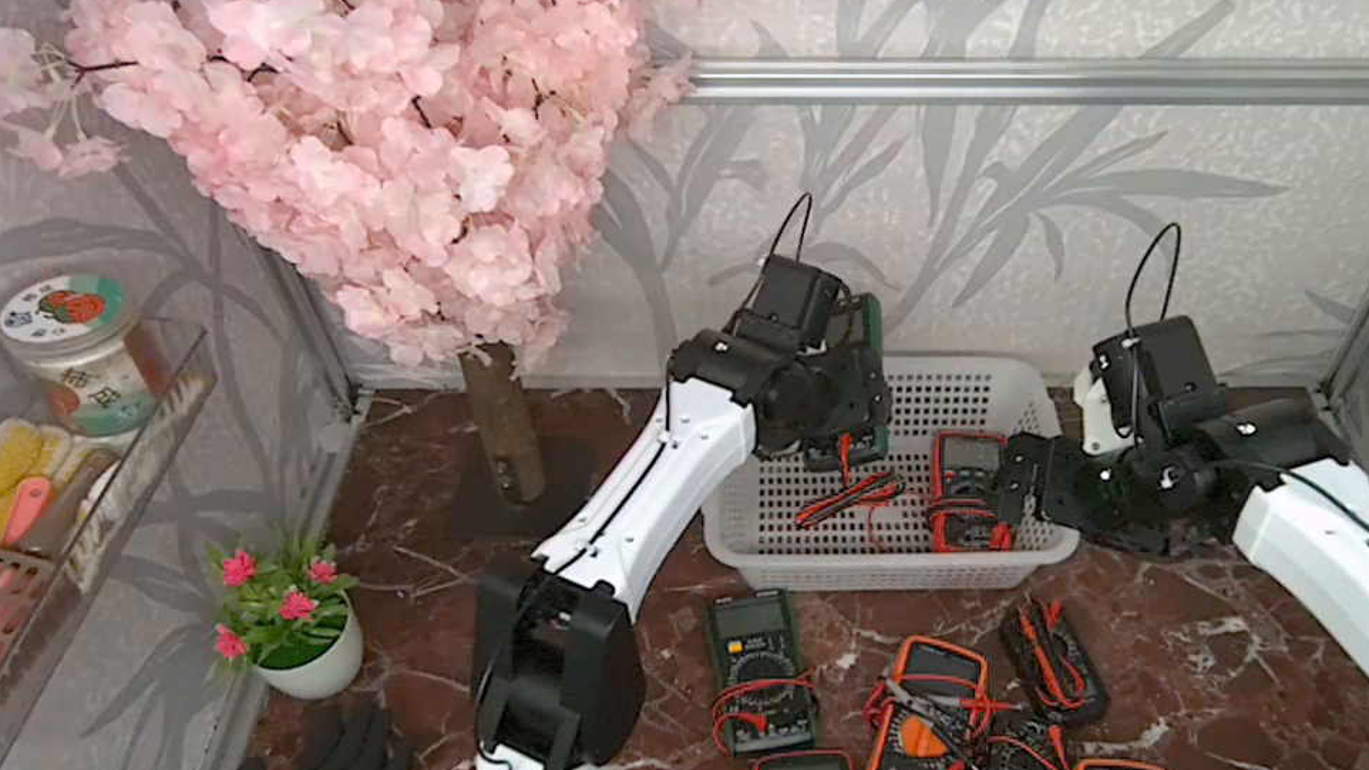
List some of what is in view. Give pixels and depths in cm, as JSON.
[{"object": "orange Victor multimeter", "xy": [934, 695], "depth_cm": 91.6}, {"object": "slim black multimeter with probes", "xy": [1058, 668], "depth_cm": 95.0}, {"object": "small potted pink flowers", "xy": [292, 619], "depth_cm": 87.7}, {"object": "small black multimeter", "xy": [1025, 760], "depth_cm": 88.8}, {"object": "jar with strawberry lid", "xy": [76, 333], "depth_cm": 70.3}, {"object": "pink cherry blossom tree", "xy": [427, 39], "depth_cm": 60.6}]
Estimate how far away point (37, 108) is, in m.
0.631
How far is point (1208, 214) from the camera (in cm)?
110.9
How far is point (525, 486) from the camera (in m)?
1.099
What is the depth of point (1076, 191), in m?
1.083
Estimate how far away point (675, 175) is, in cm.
106.2
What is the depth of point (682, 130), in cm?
102.5
